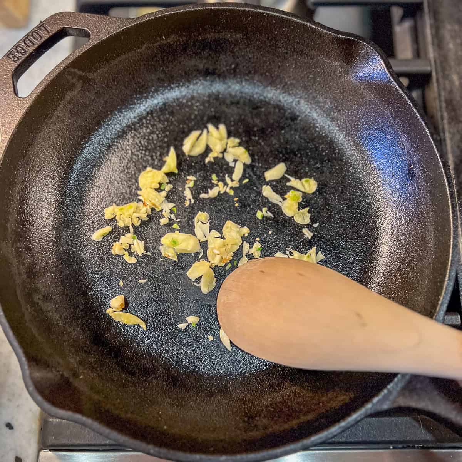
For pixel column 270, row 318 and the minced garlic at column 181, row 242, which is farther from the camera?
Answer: the minced garlic at column 181, row 242
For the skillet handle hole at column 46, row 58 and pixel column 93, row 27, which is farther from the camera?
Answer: the skillet handle hole at column 46, row 58
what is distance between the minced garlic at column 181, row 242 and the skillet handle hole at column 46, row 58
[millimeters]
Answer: 155mm
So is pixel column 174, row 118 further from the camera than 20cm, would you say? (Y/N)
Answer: Y
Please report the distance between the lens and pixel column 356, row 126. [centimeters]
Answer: 36.8cm
